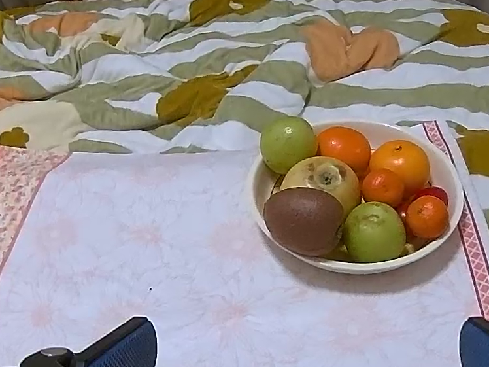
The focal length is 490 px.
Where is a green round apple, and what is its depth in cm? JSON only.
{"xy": [288, 139], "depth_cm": 44.6}
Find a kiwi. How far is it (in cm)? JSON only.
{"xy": [303, 219], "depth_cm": 36.9}
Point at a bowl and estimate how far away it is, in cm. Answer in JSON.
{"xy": [444, 174], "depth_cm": 46.6}
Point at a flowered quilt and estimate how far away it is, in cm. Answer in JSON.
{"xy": [175, 65], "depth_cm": 103.5}
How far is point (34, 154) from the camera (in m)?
0.581
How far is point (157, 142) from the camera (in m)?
0.869
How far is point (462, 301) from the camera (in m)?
0.394
